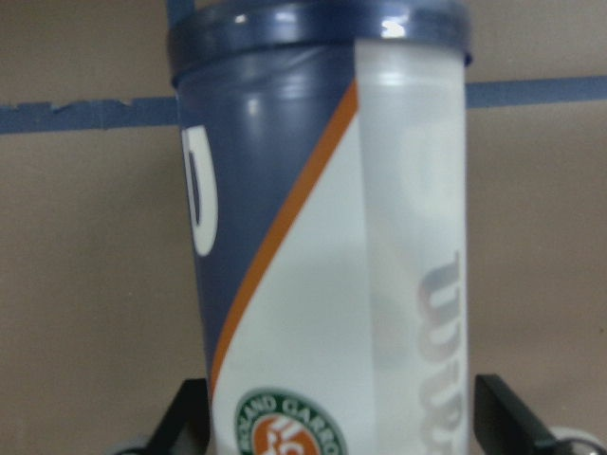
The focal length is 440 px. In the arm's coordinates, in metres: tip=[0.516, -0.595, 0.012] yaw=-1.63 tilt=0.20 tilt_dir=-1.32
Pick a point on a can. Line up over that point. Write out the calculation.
Can: pixel (314, 284)
Where the gripper would land: (330, 375)
Gap right in the picture: about -0.021 m
Gap up in the picture: about 0.050 m
Picture right, in the arm's axes = (cos(yaw), sin(yaw)) = (cos(-1.63), sin(-1.63)) = (-0.059, -0.998)
Picture up, in the arm's axes = (-sin(yaw), cos(yaw)) = (0.998, -0.059)
Move = gap right * picture right + gap up * picture up = -0.021 * (-0.059, -0.998) + 0.050 * (0.998, -0.059) = (0.051, 0.018) m
New position = tip + move = (0.516, -0.595) + (0.051, 0.018) = (0.567, -0.577) m
Distance to move = sqrt(0.051^2 + 0.018^2) = 0.054 m
Lined up already (within 0.02 m)? 0.054 >= 0.02, so no
